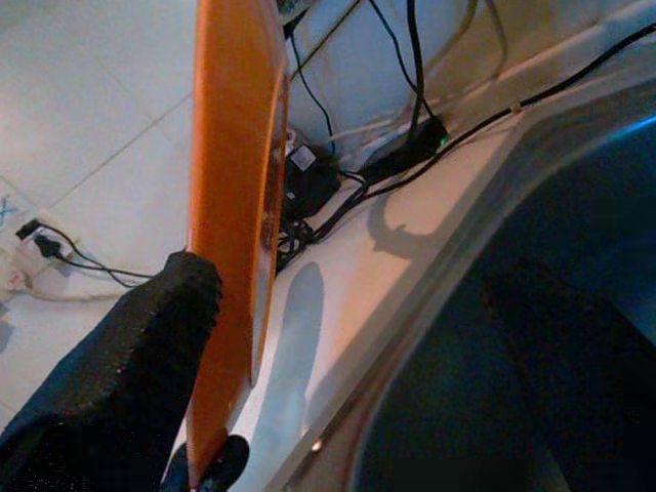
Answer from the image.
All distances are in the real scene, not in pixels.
As the crow flies, pixel x=379, y=476 to pixel x=163, y=273 is 0.212 meters.
The camera depth at pixel x=626, y=166 is 0.296 meters.
The estimated distance from pixel x=469, y=114 to pixel x=621, y=364 is 0.474 meters.
Pixel x=274, y=450 lies at a distance from pixel x=626, y=166 of about 0.333 meters.
Seen from the camera, pixel x=621, y=364 lies at a depth of 0.064 meters.
The depth of pixel x=469, y=114 exceeds that of pixel x=379, y=476 by 0.250 meters.
Of pixel x=163, y=273 and pixel x=274, y=450, the one sitting further away is pixel x=274, y=450.
Along the camera's viewing axis, pixel x=130, y=343 is 0.065 meters out.
